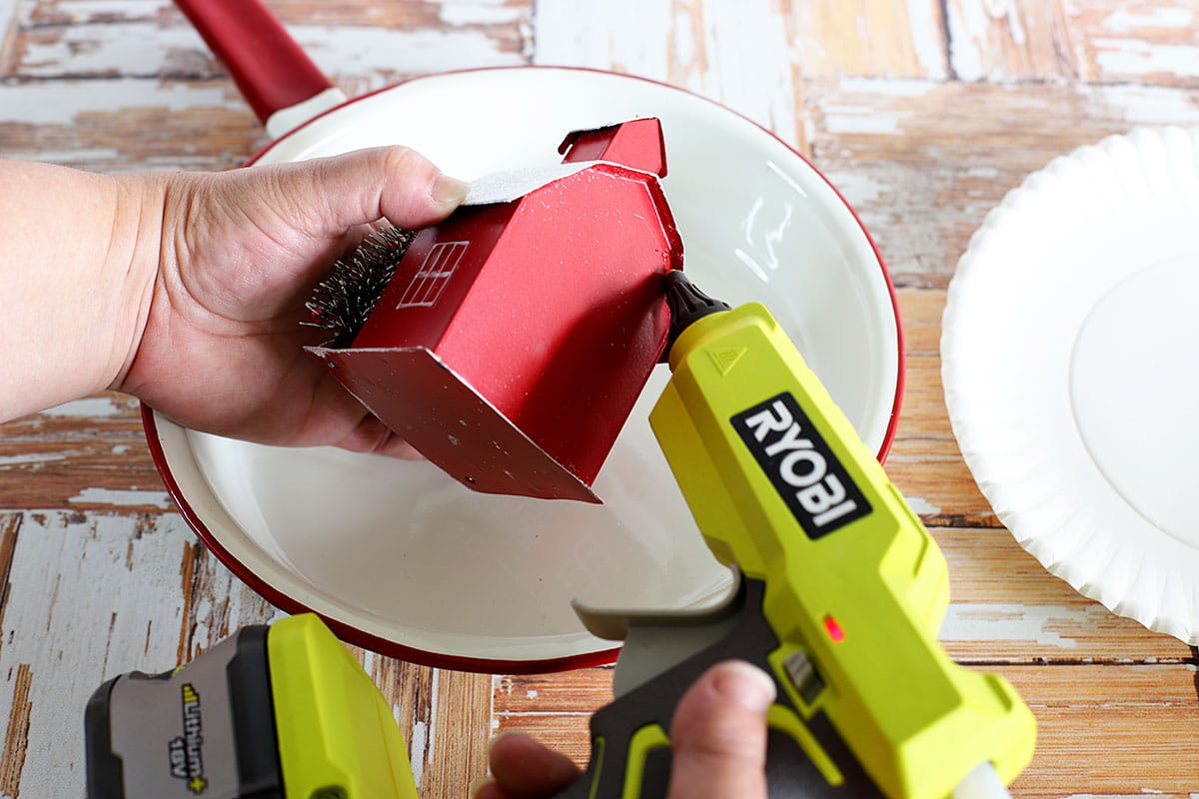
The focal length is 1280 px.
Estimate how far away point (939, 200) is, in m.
0.592
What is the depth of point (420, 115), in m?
0.534
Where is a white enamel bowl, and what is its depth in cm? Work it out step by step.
Position in the image: (529, 547)
Edge pixels: (289, 607), (798, 158)
Apparent size = √((798 − 289)² + (607 − 158)²) = 679 px
Real size ≈ 27.0 cm
Depth = focal length × real size / apparent size = 1280 × 27.0 / 679 = 50.9 cm
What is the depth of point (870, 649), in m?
0.347
